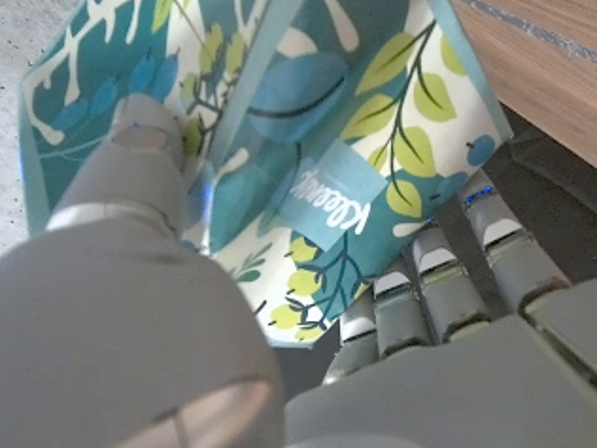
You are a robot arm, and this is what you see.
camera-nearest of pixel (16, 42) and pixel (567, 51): pixel (567, 51)
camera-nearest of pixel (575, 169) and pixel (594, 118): pixel (594, 118)
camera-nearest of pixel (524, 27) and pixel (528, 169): pixel (524, 27)
